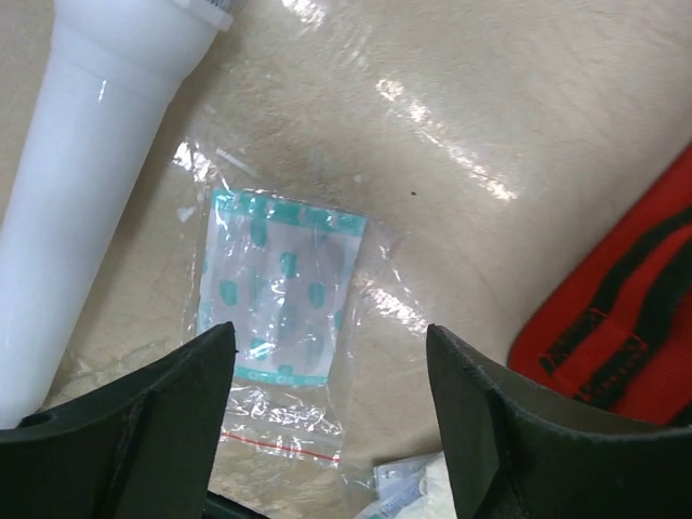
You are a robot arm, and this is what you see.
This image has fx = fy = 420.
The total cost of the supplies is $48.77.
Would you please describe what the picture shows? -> The picture shows a clear plastic bag holding a white and teal patterned item on a shiny beige surface, with a long white object on the left, a red fabric-like item with black stripes on the right, a partly visible white packet at the bottom, and two dark gripper fingers in the foreground.
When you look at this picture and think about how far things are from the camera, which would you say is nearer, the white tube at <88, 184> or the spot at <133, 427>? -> The spot at <133, 427>
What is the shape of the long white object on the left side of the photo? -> It is roughly cylindrical, with a wider section toward its upper end.
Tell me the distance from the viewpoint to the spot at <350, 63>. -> 16.3 centimeters
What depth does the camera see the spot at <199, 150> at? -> 16.9 centimeters
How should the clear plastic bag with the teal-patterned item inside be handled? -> It should be grasped gently, as the thin plastic could crease or tear.
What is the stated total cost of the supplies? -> The stated total cost of the supplies is $48.77.
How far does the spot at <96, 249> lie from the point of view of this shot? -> 15.7 centimeters
